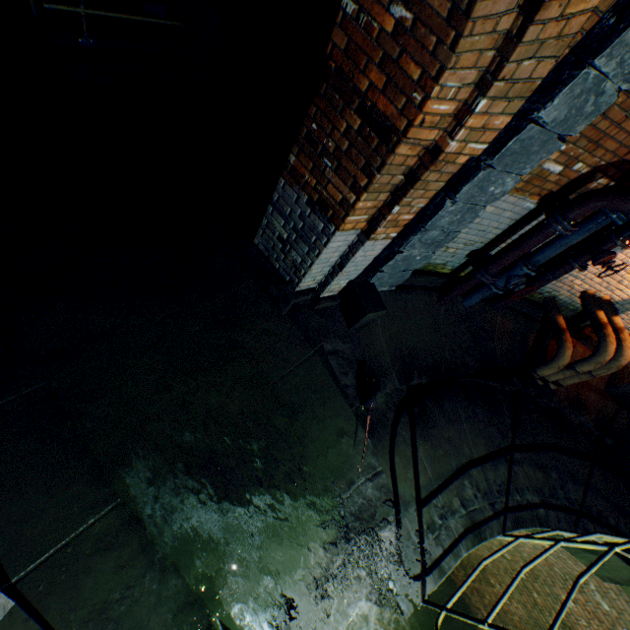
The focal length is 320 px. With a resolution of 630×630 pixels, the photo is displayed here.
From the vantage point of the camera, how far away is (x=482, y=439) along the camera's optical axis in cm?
454

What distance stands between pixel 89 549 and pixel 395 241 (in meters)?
3.87

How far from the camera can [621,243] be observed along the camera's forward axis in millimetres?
3906

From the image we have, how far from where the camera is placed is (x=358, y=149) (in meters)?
2.50

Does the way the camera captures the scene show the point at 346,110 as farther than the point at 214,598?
No

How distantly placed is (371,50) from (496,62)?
0.77 meters

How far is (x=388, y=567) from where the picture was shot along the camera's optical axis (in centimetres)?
326

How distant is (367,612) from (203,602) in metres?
13.4

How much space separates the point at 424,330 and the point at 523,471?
2.46m

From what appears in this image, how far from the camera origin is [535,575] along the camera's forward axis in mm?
6594

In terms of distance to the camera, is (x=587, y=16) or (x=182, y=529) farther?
(x=182, y=529)

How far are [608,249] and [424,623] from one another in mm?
11797

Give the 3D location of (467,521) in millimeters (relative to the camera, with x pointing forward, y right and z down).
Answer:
(3820, 1844, 2501)

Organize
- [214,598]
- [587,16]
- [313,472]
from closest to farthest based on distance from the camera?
[587,16] → [214,598] → [313,472]

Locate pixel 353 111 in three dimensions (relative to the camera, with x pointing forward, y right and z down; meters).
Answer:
(2.38, 0.29, -1.54)

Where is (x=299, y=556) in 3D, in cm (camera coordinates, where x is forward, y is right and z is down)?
(315, -15, 241)

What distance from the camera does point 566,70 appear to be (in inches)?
82.4

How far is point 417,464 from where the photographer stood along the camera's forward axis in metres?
3.90

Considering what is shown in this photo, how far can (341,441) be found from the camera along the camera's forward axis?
367cm

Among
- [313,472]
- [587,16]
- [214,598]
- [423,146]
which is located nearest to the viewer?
[587,16]

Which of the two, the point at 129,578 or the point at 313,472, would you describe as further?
the point at 313,472

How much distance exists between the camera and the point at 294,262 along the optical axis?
363cm

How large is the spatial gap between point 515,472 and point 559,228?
3375 mm
